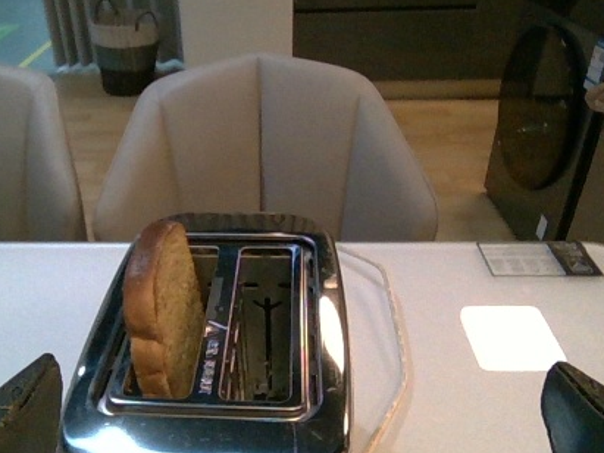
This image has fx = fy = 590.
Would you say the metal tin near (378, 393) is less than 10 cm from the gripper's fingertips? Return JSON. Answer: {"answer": null}
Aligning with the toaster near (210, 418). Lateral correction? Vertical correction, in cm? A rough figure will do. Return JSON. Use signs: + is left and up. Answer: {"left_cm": 3, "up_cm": -15}
